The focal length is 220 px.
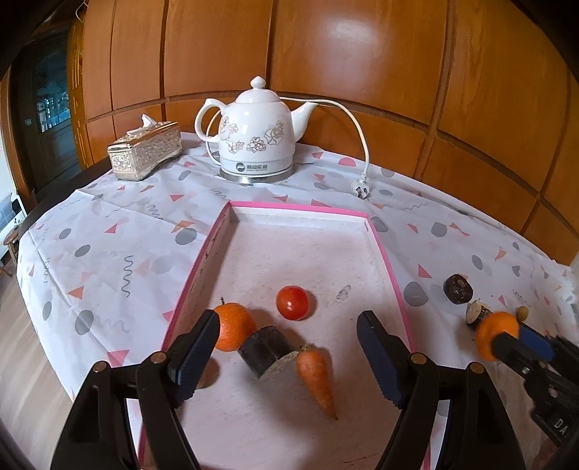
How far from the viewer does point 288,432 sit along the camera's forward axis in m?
0.12

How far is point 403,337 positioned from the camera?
15.8 centimetres

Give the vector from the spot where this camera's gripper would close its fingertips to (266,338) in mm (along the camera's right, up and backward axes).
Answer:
(-14, -23, -9)

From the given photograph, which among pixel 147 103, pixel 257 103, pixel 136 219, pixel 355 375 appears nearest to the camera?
pixel 355 375

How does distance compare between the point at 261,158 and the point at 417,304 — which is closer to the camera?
the point at 417,304

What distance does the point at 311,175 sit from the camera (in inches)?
16.48

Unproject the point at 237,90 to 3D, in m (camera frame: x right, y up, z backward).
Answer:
(-0.128, 0.412, -0.450)

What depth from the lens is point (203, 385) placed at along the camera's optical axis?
0.451 feet

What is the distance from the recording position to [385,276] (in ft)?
0.69

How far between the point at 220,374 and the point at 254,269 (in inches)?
4.55

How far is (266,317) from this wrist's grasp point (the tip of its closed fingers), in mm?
67

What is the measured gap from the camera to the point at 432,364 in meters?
0.07

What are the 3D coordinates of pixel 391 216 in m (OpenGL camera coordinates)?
(0.167, 0.057, -0.327)

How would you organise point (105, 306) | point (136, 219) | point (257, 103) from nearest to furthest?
point (105, 306) → point (136, 219) → point (257, 103)

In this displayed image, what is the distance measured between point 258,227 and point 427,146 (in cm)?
41.9

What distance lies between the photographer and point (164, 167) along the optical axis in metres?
0.44

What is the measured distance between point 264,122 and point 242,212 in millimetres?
171

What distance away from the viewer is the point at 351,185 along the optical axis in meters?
0.38

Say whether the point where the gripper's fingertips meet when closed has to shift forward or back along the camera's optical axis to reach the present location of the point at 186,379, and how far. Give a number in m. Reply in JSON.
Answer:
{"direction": "back", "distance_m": 0.063}

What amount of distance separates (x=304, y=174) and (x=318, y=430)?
0.41m

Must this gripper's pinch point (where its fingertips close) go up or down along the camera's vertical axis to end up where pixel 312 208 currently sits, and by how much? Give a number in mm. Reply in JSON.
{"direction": "up", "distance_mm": 92}

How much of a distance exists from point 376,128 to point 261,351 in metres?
0.48

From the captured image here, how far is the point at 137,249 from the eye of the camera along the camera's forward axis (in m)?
0.24

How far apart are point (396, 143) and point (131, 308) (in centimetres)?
54.7

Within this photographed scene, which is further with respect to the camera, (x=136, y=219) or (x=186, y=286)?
(x=136, y=219)

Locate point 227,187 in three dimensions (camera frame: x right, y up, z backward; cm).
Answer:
(-10.5, 11.4, -37.0)

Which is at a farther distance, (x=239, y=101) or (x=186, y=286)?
(x=239, y=101)
